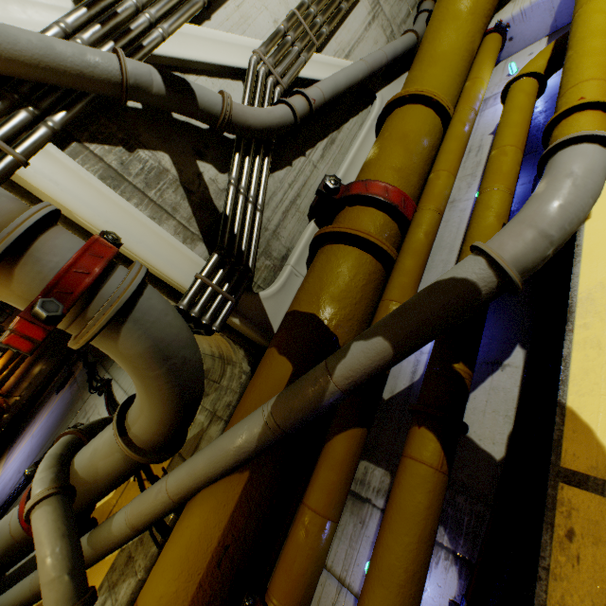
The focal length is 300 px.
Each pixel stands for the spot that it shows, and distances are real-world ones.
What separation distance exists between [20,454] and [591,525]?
12470mm

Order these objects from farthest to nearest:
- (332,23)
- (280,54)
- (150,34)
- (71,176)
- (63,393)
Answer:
(63,393) → (332,23) → (280,54) → (150,34) → (71,176)

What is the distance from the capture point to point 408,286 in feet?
7.82

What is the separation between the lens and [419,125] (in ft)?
11.2

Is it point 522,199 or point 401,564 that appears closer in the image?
point 401,564

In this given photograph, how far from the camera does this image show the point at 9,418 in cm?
1484

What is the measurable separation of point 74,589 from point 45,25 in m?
3.80

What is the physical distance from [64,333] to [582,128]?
64.7ft

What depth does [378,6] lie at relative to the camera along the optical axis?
444 centimetres

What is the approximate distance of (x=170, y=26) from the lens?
95.3 inches

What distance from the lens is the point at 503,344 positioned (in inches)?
79.0

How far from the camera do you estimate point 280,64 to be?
3119 millimetres

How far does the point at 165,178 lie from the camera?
8.21 feet

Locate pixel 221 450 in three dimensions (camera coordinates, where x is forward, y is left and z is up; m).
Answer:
(1.97, 0.53, -0.96)

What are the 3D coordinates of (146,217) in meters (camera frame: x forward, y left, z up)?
(2.31, 1.20, 0.65)

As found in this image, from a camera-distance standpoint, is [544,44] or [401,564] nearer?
[401,564]

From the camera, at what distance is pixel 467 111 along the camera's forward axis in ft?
10.6

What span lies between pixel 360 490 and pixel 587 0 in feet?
12.2

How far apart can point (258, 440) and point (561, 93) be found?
108 inches

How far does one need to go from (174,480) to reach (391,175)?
3.27 meters

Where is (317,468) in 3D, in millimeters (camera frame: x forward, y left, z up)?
(1931, -94, -1053)

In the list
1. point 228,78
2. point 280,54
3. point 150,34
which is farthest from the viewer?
point 280,54
